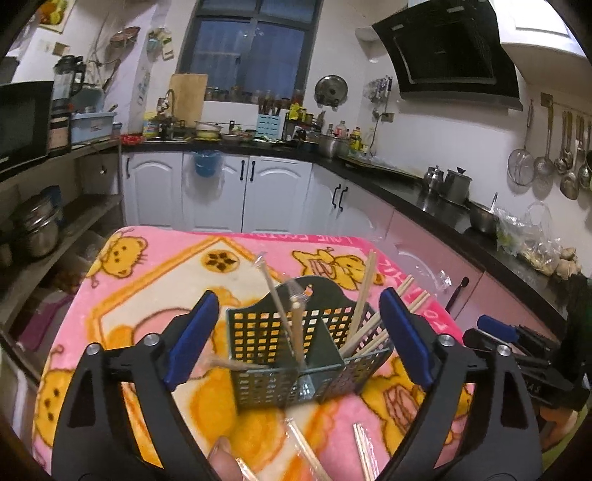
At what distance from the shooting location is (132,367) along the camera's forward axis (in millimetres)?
53

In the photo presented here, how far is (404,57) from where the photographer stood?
3.196 ft

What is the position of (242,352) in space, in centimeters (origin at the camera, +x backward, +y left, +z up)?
(-25.6, 6.8, -14.7)

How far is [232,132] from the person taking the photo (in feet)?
5.153

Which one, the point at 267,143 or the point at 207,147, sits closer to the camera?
the point at 207,147

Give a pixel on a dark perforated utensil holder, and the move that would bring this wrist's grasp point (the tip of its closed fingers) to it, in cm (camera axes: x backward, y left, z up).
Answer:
(325, 350), offset (-11.0, -3.4, -9.9)

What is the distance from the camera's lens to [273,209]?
1507 mm

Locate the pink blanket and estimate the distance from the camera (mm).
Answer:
(147, 281), 385 mm

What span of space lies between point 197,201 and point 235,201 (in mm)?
248

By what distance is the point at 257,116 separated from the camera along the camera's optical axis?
1677 mm

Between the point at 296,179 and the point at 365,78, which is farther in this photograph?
the point at 365,78

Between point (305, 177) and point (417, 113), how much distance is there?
89.7 centimetres

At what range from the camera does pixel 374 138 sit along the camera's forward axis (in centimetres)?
164.4

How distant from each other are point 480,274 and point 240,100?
1938 millimetres

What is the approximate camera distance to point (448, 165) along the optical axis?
100.9 cm

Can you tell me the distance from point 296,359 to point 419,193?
0.904m

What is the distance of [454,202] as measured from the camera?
88.1cm

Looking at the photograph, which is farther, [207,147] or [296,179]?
[296,179]

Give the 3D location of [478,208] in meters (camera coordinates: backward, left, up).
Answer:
(-0.499, -0.524, 0.077)
